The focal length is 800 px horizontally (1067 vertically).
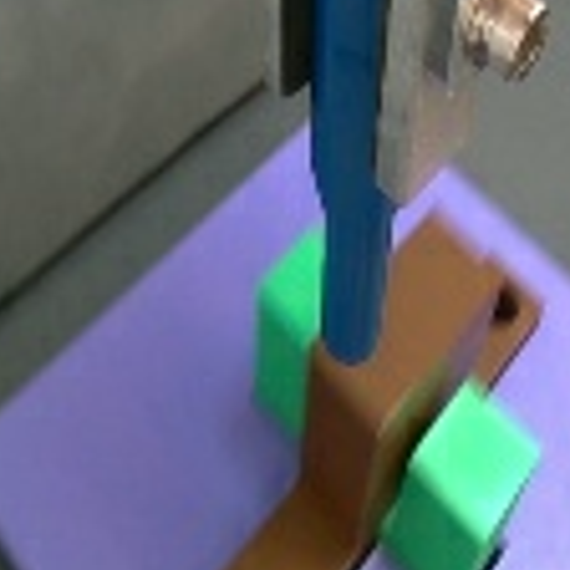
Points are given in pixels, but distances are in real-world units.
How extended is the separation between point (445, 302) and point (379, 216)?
0.297 feet

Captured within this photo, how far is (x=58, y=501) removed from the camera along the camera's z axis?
30.1cm

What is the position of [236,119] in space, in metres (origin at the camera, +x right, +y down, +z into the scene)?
(-0.028, -0.073, 0.469)

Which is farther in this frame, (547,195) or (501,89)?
(501,89)

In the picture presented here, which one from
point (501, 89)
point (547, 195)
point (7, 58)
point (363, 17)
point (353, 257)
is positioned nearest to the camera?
point (363, 17)

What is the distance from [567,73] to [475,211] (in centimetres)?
17.1

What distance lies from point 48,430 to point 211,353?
0.221ft

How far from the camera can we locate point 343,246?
17.2 cm

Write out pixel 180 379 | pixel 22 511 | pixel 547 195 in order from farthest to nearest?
pixel 547 195 → pixel 180 379 → pixel 22 511

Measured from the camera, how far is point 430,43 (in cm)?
11.7

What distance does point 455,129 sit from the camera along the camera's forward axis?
14.2 centimetres

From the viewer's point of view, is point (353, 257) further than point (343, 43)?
Yes

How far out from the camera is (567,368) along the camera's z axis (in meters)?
0.333

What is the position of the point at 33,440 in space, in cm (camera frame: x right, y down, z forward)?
(-9.7, 4.5, 31.2)

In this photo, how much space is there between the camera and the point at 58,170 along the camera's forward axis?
410 mm

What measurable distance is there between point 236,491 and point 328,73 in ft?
0.614

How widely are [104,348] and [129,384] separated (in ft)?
0.057

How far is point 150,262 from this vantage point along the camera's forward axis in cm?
42.0

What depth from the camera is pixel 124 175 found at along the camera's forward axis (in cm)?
42.9

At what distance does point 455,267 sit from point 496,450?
4.6 cm

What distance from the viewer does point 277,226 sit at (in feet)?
1.193

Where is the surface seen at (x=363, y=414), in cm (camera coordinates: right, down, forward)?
(2.3, 2.8, 23.2)

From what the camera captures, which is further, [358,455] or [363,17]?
[358,455]
